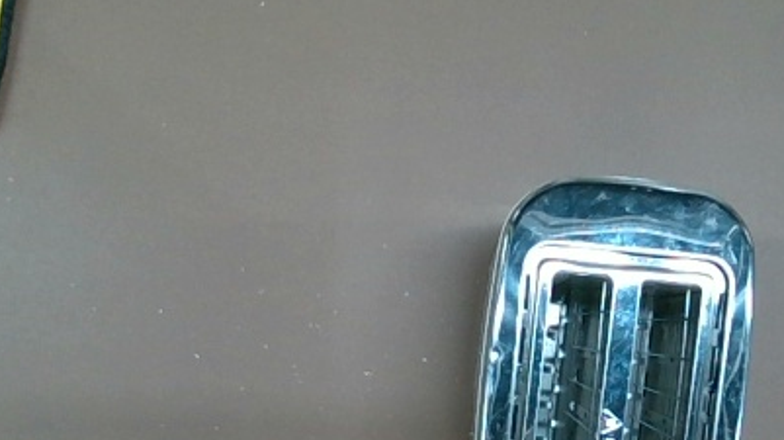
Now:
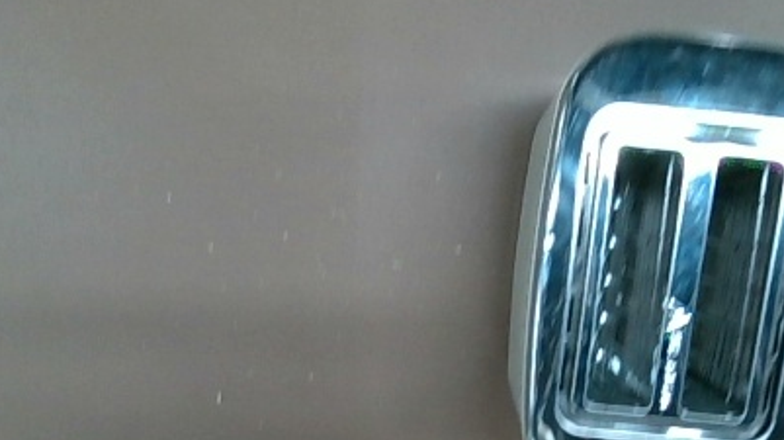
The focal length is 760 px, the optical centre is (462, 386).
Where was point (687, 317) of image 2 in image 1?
[619, 422]
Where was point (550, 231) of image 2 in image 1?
[496, 345]
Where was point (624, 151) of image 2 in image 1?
[560, 275]
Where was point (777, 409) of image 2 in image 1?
out of view
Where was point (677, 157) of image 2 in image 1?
[608, 281]
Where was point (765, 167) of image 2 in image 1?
[687, 290]
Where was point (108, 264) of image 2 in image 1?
[100, 371]
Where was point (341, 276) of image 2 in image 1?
[315, 384]
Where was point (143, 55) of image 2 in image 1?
[144, 187]
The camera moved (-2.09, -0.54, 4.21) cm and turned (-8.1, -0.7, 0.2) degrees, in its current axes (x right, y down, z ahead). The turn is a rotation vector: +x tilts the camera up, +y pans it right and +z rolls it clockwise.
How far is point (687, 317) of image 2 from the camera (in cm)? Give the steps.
Match in image 1: (619, 422)
Lens distortion: small
With the camera's turn undone = (619, 422) rotated by (8.1, 0.7, -0.2) degrees = (629, 314)
Shift in x = 629 - 687 = -58 px
Pixels from centre = 629 - 462 = 167 px
Depth = (focal length * move right - pixels from centre * move ahead) / shift = (760 * (-2.09) - 167 * 4.21) / (-58) = (-1588.4 - 703.07) / (-58) = -2291.47 / (-58) = 39.5 cm
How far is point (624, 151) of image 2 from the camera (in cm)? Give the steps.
Match in image 1: (560, 275)
Lens distortion: small
With the camera's turn undone = (560, 275) rotated by (8.1, 0.7, -0.2) degrees = (572, 162)
Shift in x = 572 - 624 = -52 px
Pixels from centre = 572 - 462 = 110 px
Depth = (focal length * move right - pixels from centre * move ahead) / shift = (760 * (-2.09) - 110 * 4.21) / (-52) = (-1588.4 - 463.1) / (-52) = -2051.5 / (-52) = 39.5 cm
